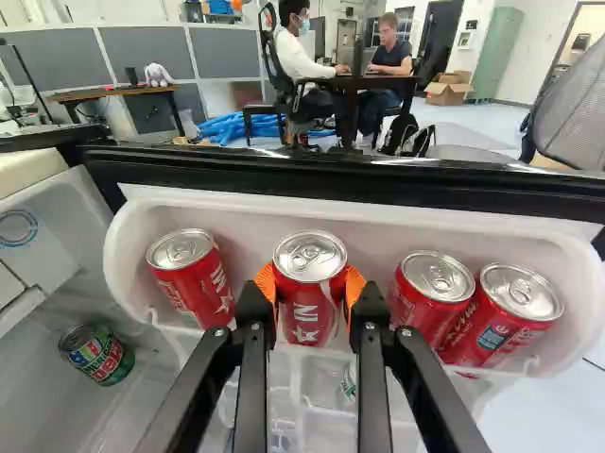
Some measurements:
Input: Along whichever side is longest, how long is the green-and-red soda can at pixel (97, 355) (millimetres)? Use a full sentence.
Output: The estimate for the length of the green-and-red soda can at pixel (97, 355) is 122 millimetres.
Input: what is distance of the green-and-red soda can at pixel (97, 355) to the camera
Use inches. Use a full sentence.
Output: Seen from the camera, the green-and-red soda can at pixel (97, 355) lies at a depth of 13.6 inches.
